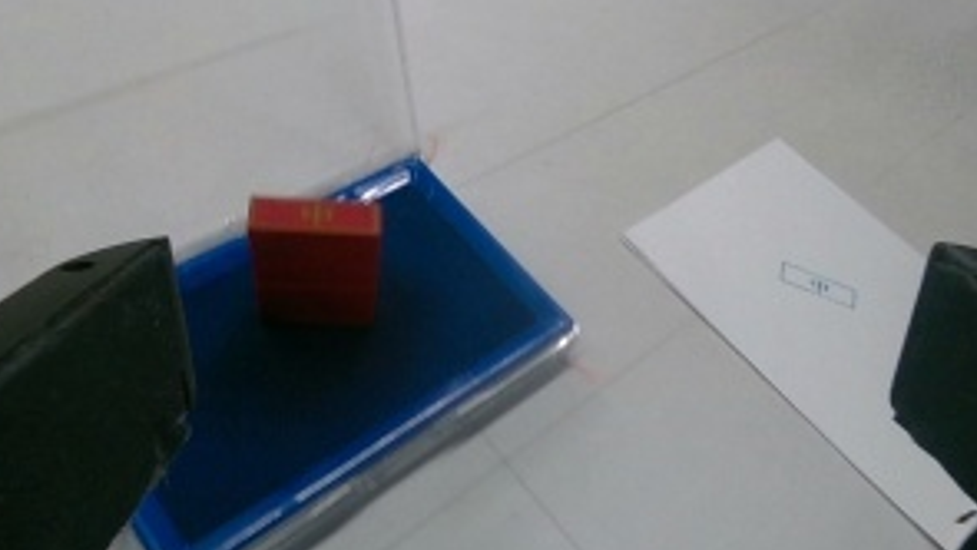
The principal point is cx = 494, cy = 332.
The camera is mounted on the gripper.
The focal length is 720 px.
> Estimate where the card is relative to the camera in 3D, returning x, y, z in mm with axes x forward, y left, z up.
(264, -119, 3)
